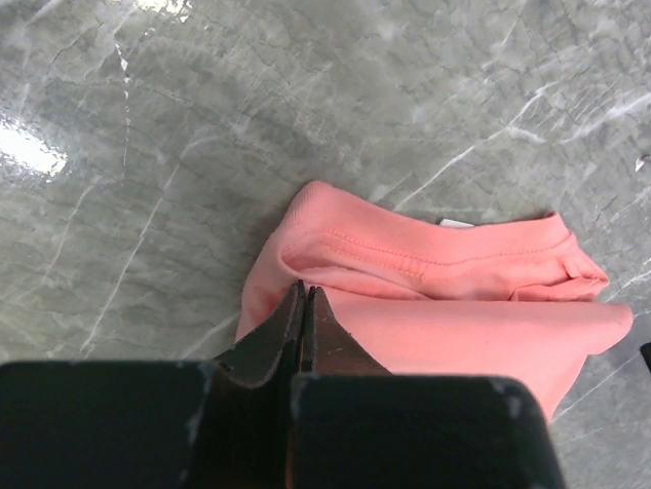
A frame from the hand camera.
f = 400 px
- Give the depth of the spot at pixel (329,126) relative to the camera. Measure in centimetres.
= 16.1
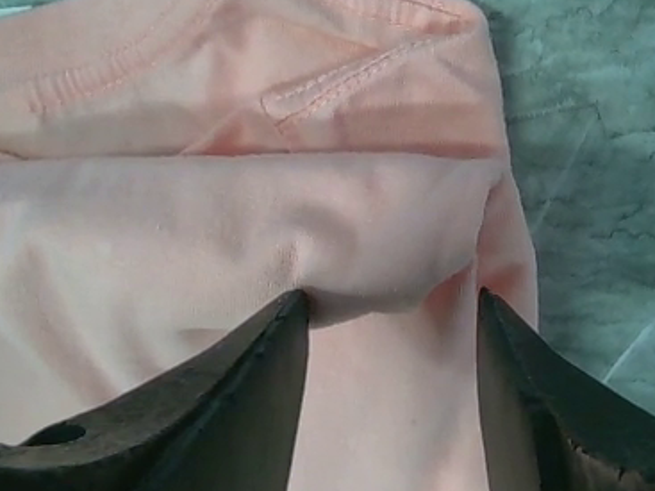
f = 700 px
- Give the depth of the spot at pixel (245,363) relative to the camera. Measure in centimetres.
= 10.6
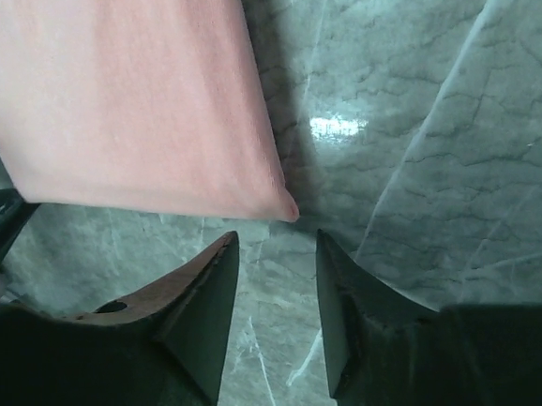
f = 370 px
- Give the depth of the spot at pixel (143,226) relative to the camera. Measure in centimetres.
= 23.0
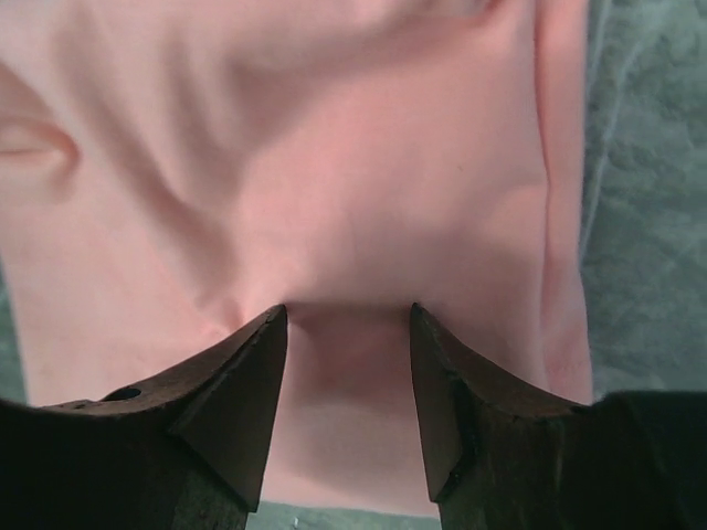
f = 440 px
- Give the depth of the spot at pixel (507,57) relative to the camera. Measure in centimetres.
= 11.7
